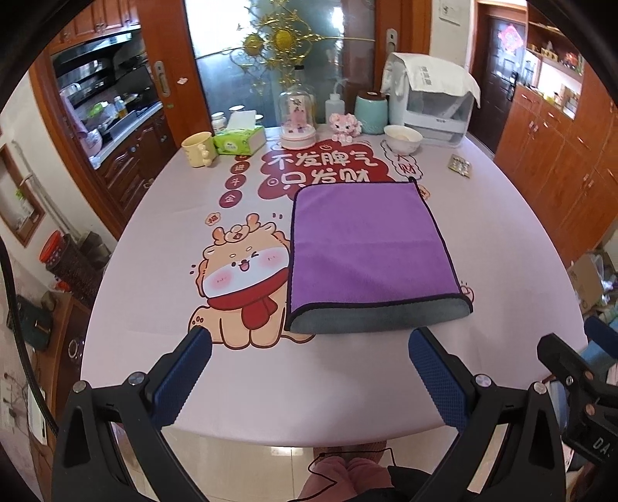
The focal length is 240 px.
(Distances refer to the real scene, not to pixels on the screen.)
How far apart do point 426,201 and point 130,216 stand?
1.675 meters

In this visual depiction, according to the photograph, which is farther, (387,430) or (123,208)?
(123,208)

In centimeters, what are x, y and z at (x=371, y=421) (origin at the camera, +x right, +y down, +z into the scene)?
(8.4, 20.9, 25.3)

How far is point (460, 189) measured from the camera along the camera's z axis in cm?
50.7

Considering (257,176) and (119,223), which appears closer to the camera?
(257,176)

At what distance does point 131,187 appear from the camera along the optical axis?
1253mm

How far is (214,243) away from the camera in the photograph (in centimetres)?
44.0

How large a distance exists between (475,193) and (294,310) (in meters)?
0.555

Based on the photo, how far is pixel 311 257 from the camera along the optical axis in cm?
40.2

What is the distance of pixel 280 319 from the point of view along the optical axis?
1.134 feet

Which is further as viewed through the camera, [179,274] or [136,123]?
[136,123]

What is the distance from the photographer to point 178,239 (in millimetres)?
455

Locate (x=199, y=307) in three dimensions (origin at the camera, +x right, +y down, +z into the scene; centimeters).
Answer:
(-17.9, 7.7, 36.2)

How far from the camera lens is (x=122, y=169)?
1.136 metres

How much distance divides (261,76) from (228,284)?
0.727 metres

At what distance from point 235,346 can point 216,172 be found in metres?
0.482

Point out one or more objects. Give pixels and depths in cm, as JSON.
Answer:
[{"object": "pill pack", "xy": [460, 166], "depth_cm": 56.3}, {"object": "yellow mug", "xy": [199, 149], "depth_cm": 55.9}, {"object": "purple towel", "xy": [367, 247], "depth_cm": 40.8}]

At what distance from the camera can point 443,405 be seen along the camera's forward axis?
0.228 ft
